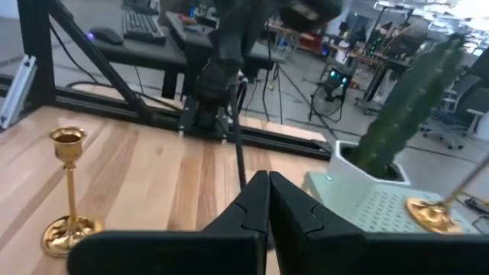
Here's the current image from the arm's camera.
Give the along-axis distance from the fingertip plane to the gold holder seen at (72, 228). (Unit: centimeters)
roughly 16.2cm

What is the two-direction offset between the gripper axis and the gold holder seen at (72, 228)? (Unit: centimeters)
23.3cm to the left; 16.2cm down

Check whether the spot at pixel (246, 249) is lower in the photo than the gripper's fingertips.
yes

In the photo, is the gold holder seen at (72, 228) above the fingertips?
no

